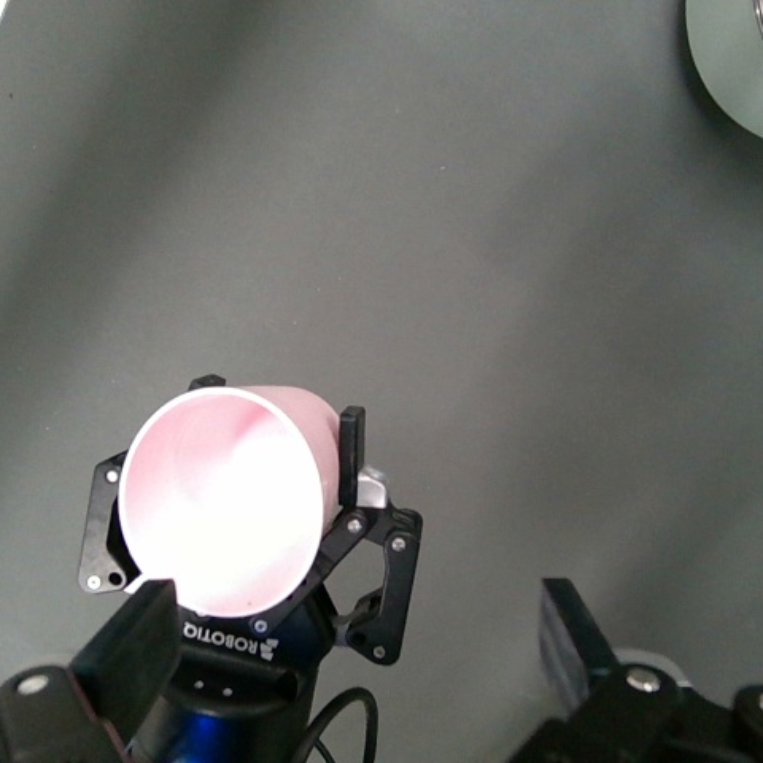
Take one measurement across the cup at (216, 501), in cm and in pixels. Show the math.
True size ≈ 7.2 cm
Edge pixels: (118, 501), (323, 501)
Apparent size = 323 - 118 = 205 px
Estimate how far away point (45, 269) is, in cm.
62.1
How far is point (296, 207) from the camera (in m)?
0.583
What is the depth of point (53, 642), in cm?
77.1
